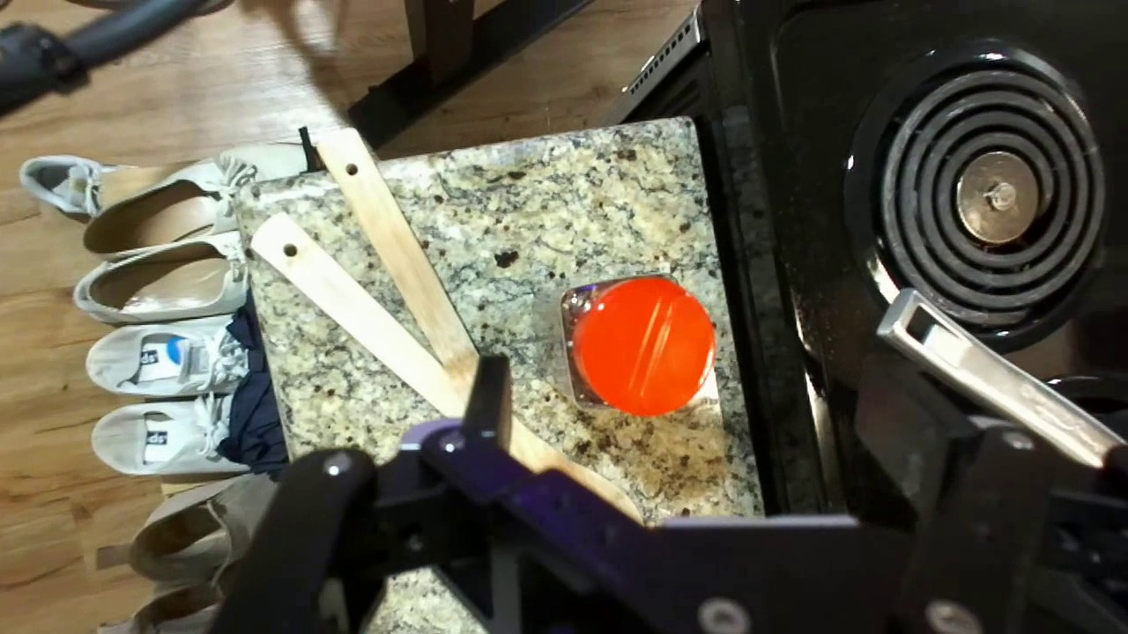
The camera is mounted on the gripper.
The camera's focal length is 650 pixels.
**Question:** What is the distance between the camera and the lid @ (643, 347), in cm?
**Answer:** 25.4 cm.

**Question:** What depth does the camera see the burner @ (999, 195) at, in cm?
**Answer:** 37.3 cm.

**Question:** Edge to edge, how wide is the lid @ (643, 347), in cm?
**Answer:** 5.4 cm.

